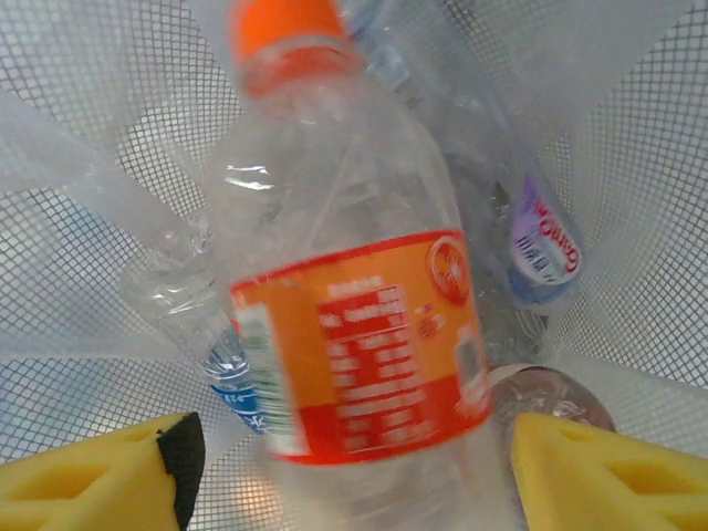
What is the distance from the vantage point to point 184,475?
8.5 centimetres

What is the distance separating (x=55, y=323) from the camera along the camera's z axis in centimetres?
16.6

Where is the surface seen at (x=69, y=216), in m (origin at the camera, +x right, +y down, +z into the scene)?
(-0.109, -0.021, 0.165)

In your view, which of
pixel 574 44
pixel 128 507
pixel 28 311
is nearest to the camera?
pixel 128 507

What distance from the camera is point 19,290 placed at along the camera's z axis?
151 millimetres

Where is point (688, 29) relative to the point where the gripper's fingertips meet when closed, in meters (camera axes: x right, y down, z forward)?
(0.081, -0.094, 0.012)

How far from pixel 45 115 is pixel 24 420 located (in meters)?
0.10

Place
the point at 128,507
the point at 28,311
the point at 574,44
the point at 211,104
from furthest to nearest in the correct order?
the point at 211,104, the point at 28,311, the point at 574,44, the point at 128,507

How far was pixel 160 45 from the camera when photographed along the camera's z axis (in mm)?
152

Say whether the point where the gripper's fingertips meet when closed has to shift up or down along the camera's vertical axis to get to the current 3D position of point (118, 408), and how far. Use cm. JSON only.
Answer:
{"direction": "down", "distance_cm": 2.3}

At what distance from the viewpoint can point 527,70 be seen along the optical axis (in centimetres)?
15.7

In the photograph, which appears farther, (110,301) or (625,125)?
(110,301)

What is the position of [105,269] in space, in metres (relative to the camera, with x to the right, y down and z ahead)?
(-0.107, 0.000, 0.186)

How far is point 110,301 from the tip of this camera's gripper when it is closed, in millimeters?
150

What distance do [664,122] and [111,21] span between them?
17.1cm

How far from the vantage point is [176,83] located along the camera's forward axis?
16.8cm

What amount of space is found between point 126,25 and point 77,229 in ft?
0.26

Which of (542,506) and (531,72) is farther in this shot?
(531,72)

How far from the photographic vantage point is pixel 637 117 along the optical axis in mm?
133

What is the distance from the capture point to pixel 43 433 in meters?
0.15

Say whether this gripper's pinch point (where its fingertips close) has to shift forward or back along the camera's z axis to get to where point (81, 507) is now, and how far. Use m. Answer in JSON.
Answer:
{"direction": "back", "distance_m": 0.036}

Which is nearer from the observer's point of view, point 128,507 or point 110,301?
point 128,507

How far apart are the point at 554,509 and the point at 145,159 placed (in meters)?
0.19

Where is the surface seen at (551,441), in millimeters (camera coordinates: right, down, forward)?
(35, 30, 77)

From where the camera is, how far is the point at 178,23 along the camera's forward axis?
0.15m

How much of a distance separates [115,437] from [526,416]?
7.8 cm

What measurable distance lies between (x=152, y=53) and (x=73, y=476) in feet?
0.46
